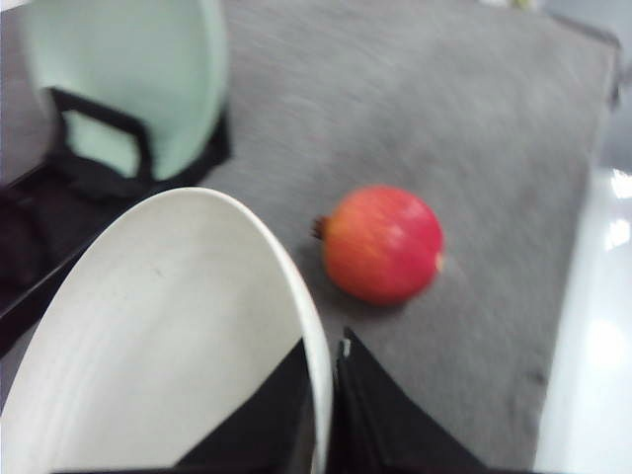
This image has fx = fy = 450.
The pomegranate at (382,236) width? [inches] 3.0 inches.
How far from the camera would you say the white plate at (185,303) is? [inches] 8.2 inches.
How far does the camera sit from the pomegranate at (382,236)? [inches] 10.6 inches.
